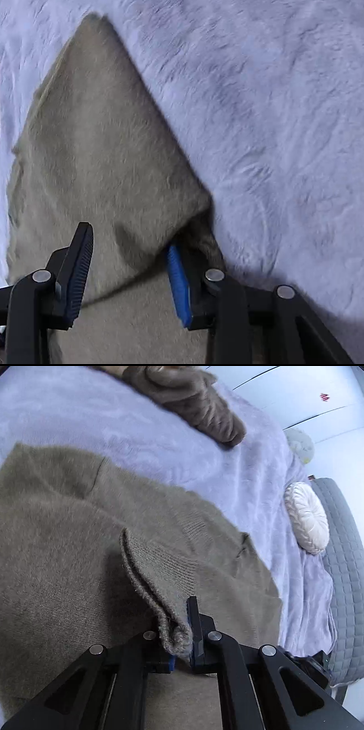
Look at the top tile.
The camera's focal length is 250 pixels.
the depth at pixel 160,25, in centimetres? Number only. 10
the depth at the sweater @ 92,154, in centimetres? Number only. 13
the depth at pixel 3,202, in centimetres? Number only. 38
